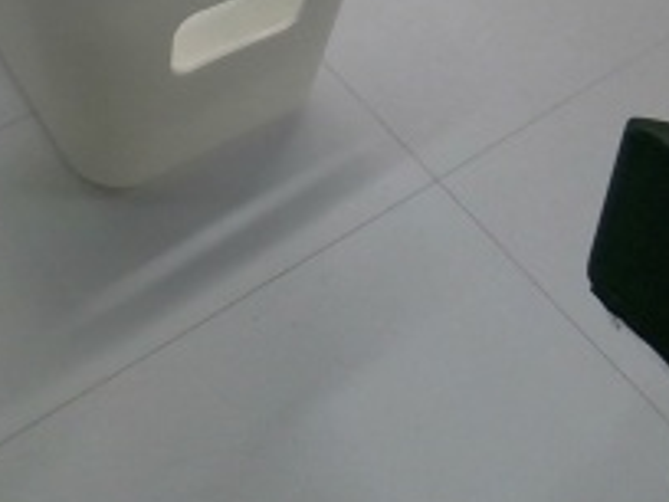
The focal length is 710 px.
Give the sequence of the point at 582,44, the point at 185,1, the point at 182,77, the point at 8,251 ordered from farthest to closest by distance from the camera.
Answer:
the point at 582,44
the point at 8,251
the point at 182,77
the point at 185,1

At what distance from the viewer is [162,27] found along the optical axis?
153 mm

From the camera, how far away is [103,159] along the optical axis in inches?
7.69

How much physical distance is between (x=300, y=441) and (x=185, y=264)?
6.0 cm

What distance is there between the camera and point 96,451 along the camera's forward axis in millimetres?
178

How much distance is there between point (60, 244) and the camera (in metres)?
0.202

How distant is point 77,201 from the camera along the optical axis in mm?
210

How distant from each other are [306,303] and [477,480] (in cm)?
6.3

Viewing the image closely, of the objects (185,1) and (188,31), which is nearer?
(185,1)

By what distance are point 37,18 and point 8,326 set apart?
0.286ft

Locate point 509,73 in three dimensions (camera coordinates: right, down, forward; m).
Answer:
(0.061, -0.064, 0.268)

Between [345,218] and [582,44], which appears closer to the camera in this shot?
[345,218]

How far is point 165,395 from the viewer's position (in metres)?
0.189

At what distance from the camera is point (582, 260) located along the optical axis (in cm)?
23.6

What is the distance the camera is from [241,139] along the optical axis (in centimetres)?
23.3

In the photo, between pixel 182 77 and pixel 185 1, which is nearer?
pixel 185 1

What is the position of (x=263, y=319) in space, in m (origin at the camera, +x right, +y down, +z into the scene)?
(-0.021, 0.020, 0.205)

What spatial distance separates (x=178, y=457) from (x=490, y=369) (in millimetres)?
90

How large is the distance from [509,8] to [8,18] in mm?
190

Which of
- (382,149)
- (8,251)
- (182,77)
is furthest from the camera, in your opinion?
(382,149)

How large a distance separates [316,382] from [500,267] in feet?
0.226

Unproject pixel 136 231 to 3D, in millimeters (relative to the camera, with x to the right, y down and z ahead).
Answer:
(-60, -6, 210)

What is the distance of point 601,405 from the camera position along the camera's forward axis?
0.214 m
